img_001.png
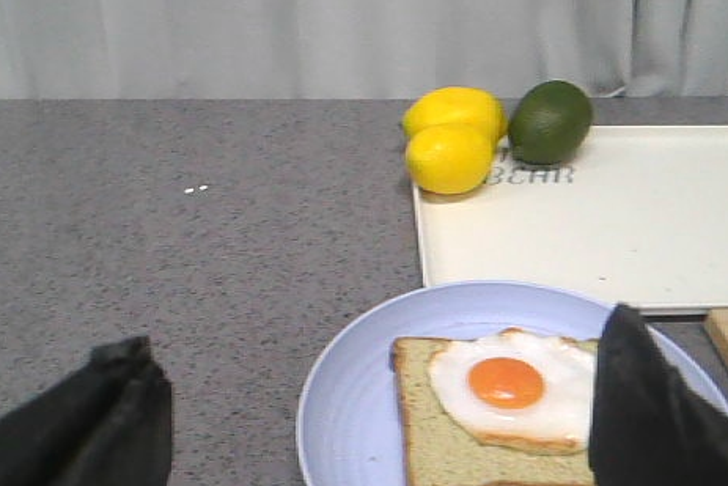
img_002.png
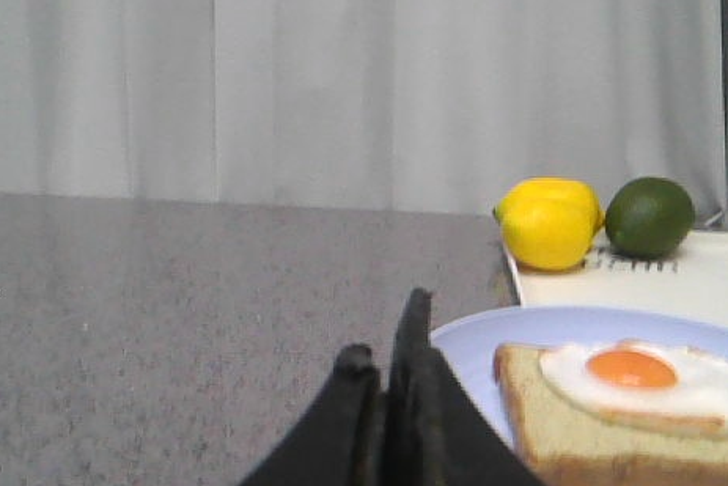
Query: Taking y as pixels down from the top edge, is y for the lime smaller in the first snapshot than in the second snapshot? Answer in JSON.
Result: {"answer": "yes"}
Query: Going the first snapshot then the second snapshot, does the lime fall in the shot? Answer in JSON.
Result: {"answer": "yes"}
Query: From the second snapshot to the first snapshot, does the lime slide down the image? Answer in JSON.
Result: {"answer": "no"}
